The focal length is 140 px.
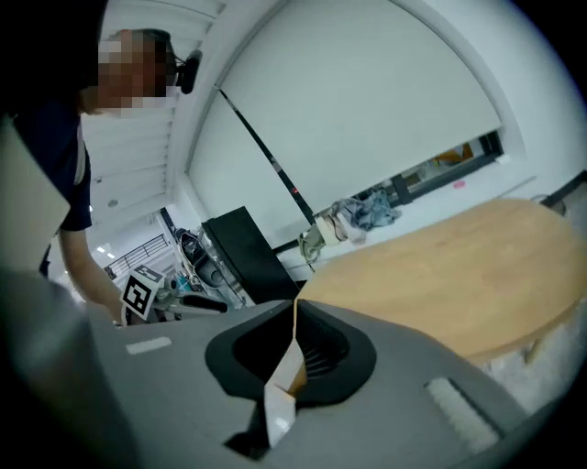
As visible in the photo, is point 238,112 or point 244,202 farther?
point 244,202

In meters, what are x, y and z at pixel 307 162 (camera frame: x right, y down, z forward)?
(0.118, -0.611, 1.075)

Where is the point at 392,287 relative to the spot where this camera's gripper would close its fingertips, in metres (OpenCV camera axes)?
(0.302, 0.101, 0.245)

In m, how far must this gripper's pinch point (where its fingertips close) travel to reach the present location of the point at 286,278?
1.138

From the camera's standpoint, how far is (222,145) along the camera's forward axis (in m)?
1.456

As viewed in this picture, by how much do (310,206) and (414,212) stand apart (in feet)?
2.700

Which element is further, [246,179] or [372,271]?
[246,179]

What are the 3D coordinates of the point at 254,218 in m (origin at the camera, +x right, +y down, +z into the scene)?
(-0.502, -0.223, 1.741)

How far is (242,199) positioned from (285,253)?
0.886 meters

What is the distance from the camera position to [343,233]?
38.74 inches

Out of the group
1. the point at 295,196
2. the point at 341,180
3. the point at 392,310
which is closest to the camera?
the point at 392,310

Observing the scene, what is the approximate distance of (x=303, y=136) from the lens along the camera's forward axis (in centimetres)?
98.3

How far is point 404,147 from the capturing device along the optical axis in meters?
0.652

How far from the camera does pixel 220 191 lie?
6.219 ft

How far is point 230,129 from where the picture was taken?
4.206 feet

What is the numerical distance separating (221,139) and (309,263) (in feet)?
5.916

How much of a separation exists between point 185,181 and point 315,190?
2668 millimetres

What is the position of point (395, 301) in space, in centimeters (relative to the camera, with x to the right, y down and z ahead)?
(27.7, 17.9, 30.6)

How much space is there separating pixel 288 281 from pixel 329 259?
41.7 cm

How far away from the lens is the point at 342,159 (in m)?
0.924

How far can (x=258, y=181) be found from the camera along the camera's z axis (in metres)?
1.438

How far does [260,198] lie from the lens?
1533mm

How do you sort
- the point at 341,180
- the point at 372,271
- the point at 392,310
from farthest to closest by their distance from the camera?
the point at 341,180 → the point at 372,271 → the point at 392,310

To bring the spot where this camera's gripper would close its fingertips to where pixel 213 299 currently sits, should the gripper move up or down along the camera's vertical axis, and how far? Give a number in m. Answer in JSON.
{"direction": "down", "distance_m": 0.094}

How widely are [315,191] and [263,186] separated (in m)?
0.596

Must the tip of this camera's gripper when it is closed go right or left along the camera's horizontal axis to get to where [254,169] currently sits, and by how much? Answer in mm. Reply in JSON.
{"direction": "left", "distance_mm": 413}
